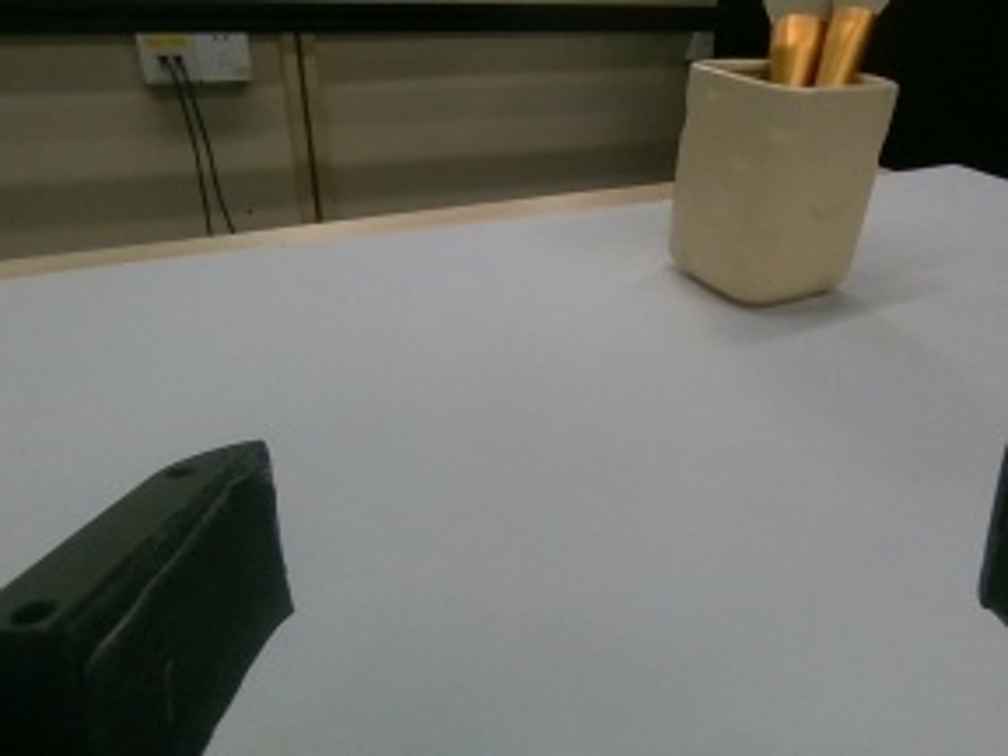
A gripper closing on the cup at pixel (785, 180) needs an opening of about 97 millimeters.
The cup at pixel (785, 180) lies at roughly 356 millimeters from the camera.
